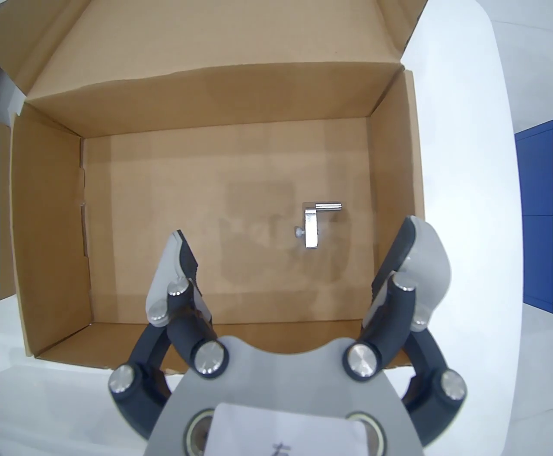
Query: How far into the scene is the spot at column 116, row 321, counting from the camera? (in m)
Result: 0.203 m
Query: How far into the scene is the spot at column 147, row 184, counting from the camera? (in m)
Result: 0.203 m
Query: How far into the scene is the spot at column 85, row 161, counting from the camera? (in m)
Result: 0.204 m
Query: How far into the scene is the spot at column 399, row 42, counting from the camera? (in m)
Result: 0.137 m
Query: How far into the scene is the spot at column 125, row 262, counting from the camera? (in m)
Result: 0.204 m
